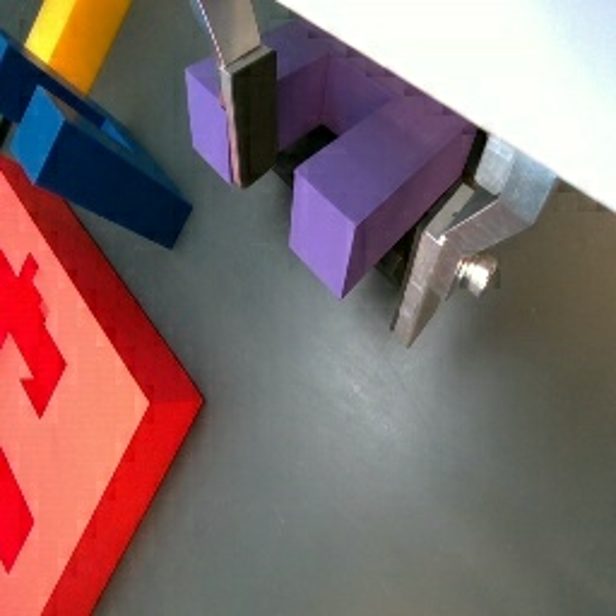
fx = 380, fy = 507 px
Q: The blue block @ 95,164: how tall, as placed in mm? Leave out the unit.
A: 100
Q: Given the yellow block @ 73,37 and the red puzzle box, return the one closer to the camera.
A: red puzzle box
